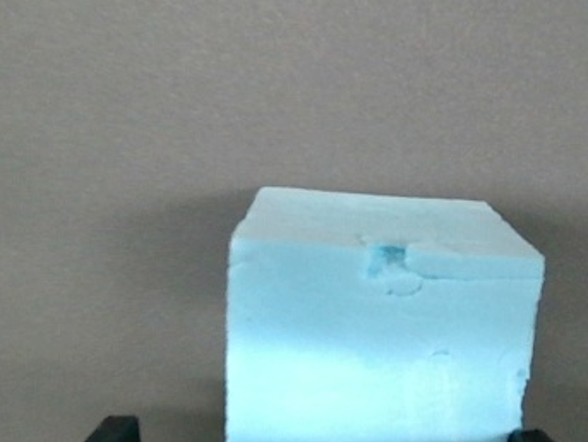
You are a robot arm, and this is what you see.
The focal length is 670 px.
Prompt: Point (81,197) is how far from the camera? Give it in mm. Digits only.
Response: 187

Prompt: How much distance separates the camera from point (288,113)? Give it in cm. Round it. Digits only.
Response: 18

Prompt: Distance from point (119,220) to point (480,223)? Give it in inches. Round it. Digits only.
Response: 4

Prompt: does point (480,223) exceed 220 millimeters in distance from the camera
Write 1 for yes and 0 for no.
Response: 0

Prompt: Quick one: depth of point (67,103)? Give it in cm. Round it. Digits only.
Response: 18

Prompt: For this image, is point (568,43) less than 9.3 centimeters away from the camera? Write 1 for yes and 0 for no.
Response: 0

